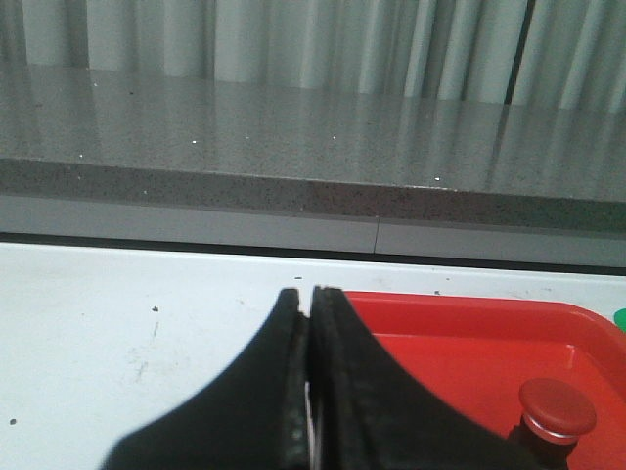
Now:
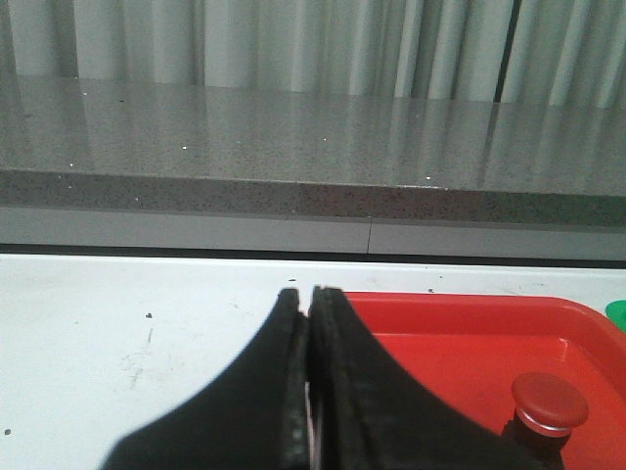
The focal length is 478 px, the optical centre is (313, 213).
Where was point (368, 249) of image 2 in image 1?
[374, 248]
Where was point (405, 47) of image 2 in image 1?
[416, 47]
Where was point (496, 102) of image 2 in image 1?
[506, 104]
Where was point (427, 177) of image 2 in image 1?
[436, 178]
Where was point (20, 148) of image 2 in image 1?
[30, 137]
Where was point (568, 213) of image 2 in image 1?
[578, 219]
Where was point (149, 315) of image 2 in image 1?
[155, 309]
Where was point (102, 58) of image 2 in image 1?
[112, 50]
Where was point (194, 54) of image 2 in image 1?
[204, 48]
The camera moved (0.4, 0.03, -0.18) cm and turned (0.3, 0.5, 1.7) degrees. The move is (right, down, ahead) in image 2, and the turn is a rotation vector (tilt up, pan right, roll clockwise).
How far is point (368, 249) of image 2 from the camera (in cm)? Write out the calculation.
In image 1: (374, 248)
Lens distortion: small
With the camera's turn undone = (374, 248) rotated by (-0.3, -0.5, -1.7) degrees = (371, 249)
Shift in x = 371 − 368 = 3 px, too small to triangulate
Depth ≈ 56.8 cm
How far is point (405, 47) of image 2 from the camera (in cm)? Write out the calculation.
In image 1: (416, 47)
Lens distortion: small
With the camera's turn undone = (416, 47) rotated by (-0.3, -0.5, -1.7) degrees = (407, 47)
Shift in x = 407 − 405 = 2 px, too small to triangulate
Depth ≈ 107.9 cm
